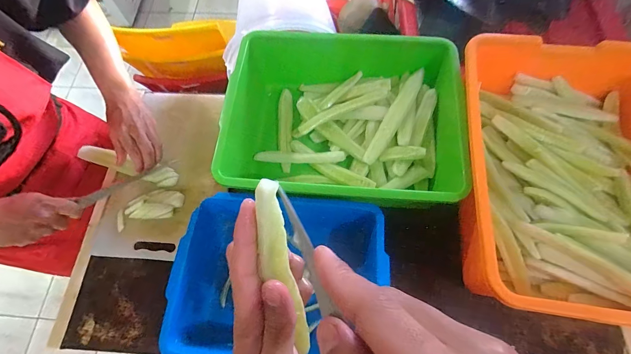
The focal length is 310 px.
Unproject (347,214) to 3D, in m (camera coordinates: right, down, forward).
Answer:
(0.050, 0.058, 0.487)

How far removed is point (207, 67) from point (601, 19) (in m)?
0.970

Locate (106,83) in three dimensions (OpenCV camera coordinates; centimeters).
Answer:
(-37.2, -16.7, 55.7)

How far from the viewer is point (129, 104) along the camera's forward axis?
56.4 centimetres

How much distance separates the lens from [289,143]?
0.621 m

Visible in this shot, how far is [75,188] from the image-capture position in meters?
0.669

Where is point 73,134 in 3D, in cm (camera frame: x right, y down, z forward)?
(-49.5, -8.7, 63.9)

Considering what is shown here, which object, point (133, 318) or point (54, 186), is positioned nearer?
point (133, 318)

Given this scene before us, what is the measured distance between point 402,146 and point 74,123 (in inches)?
26.10

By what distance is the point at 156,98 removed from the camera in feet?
2.214

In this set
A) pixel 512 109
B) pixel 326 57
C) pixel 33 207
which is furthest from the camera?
pixel 326 57

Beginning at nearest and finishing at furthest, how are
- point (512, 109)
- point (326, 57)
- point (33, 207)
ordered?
point (33, 207), point (512, 109), point (326, 57)

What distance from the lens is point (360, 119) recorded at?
606 millimetres

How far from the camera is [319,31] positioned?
620 mm

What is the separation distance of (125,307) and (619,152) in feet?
2.956

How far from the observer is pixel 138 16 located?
6.161 ft

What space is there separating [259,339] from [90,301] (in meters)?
0.491

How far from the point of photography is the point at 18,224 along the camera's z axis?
48.1 cm

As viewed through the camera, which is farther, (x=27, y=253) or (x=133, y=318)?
(x=27, y=253)

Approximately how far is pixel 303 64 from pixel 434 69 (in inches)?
10.19

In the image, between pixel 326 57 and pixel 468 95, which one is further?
pixel 326 57

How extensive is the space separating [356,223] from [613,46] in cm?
52.9

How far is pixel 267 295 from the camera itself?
196 millimetres
